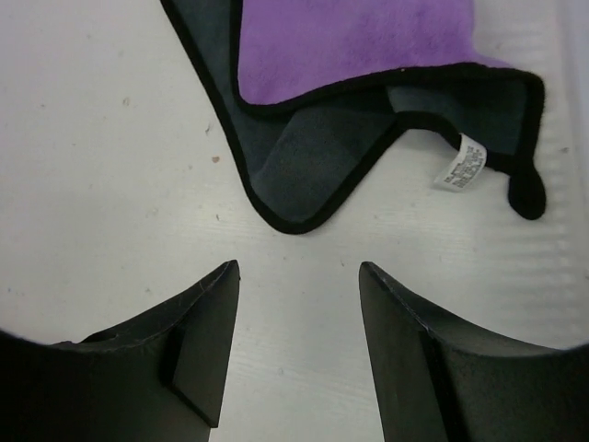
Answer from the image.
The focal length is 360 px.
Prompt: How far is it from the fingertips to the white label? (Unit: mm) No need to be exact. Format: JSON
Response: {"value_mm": 155}

